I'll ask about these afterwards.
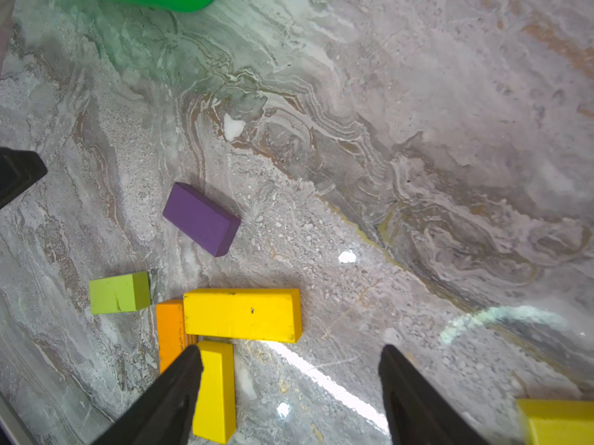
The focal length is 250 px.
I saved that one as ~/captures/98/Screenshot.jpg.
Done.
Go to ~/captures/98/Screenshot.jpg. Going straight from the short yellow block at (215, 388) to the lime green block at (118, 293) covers 11.6 cm.
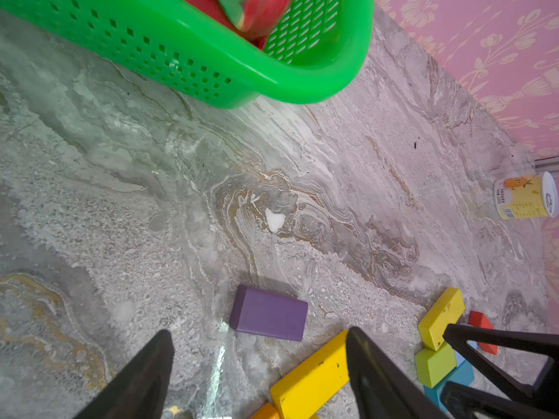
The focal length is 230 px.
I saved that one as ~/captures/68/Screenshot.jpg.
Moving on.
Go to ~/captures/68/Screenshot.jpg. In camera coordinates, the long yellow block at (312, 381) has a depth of 19.6 cm.
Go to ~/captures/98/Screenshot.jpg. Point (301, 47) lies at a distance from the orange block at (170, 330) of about 22.3 cm.
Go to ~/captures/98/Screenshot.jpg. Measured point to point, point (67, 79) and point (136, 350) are 28.0 cm apart.
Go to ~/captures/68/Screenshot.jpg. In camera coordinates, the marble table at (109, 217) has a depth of 14.0 cm.
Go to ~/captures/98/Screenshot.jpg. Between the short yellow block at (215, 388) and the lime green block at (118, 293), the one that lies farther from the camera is the lime green block.
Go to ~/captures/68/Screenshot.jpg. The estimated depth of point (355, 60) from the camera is 13.3 cm.
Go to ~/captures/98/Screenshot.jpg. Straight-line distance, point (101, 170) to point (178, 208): 12.3 cm.
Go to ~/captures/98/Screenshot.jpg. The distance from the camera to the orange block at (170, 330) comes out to 19.7 cm.
